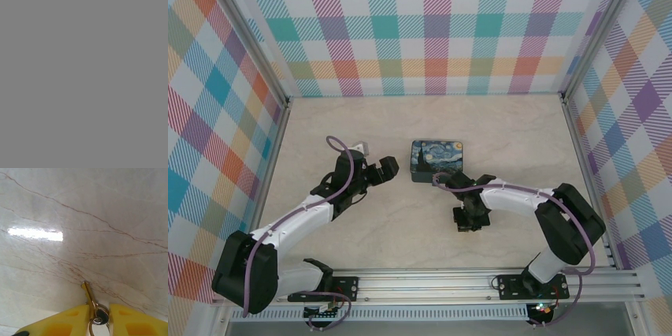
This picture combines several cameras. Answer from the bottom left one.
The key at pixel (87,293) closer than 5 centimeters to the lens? No.
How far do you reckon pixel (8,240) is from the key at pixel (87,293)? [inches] 1.8
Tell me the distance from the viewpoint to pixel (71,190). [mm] 64
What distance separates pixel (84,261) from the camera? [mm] 80
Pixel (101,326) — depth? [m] 0.101
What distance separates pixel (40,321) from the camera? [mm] 73
